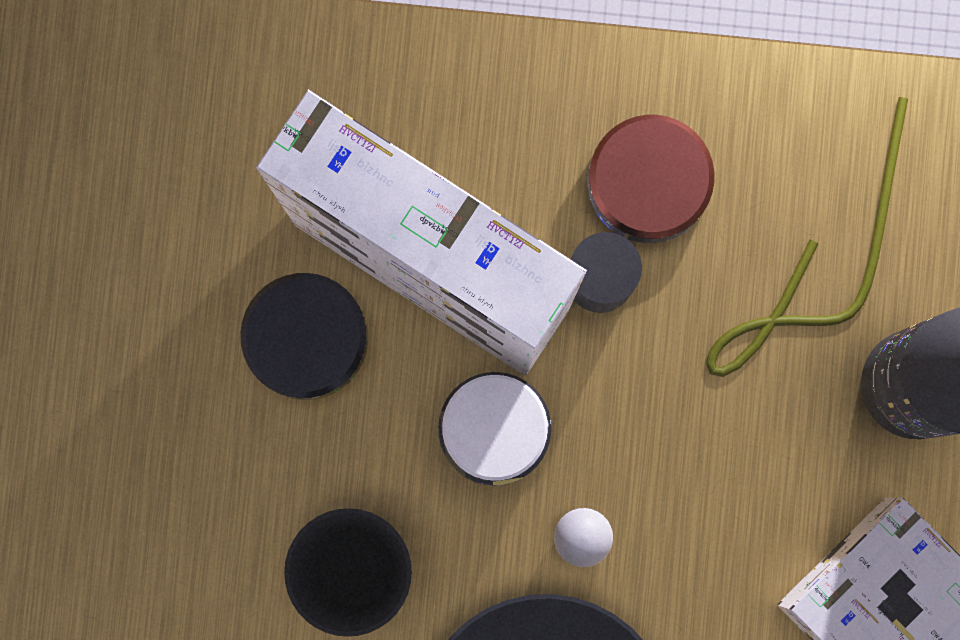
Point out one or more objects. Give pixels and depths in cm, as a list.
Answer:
- jar [494,428]: 144.1 cm
- can [304,336]: 153.7 cm

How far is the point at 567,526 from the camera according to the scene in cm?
152.8

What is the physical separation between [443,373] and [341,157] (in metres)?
0.304

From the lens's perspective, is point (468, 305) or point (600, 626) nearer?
point (468, 305)

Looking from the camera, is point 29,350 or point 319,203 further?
point 29,350

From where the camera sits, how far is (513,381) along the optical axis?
4.734 feet

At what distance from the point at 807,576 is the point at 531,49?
16.11 inches

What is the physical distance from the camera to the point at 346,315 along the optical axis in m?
1.538

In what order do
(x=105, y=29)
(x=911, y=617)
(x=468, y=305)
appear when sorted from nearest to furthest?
(x=468, y=305)
(x=911, y=617)
(x=105, y=29)

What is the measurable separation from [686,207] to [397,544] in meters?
0.300

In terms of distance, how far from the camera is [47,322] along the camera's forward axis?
5.162 ft

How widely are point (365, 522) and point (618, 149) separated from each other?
304 mm

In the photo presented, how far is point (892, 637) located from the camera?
4.883ft

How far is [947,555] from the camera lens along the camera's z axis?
1493mm

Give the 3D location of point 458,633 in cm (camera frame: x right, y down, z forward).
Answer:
(-1.4, 20.7, 151.0)

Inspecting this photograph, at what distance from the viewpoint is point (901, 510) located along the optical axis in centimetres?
149.5

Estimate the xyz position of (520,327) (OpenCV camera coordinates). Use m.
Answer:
(0.023, 0.004, 1.292)

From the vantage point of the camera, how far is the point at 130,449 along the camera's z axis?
1566 millimetres
